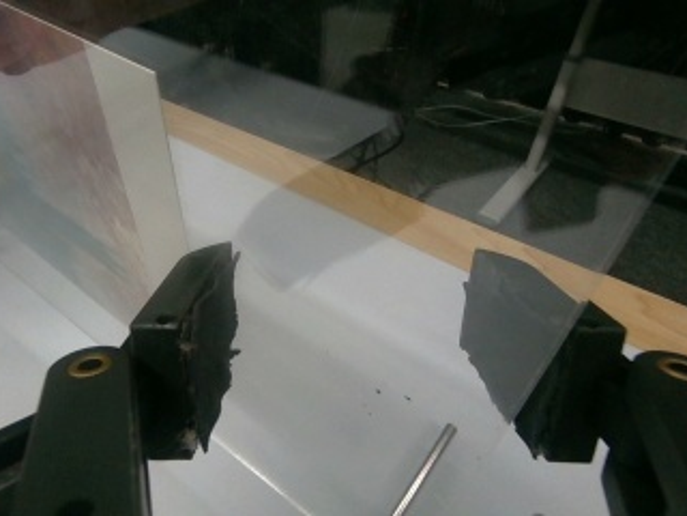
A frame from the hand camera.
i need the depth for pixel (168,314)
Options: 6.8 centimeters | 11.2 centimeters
6.8 centimeters
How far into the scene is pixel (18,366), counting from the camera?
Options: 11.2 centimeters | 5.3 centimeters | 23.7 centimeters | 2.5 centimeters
23.7 centimeters
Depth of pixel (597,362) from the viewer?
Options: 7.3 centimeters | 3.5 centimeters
7.3 centimeters
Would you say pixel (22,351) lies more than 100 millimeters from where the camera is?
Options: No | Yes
Yes
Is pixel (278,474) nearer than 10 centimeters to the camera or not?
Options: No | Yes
No
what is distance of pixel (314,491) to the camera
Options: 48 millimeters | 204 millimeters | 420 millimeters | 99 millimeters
204 millimeters
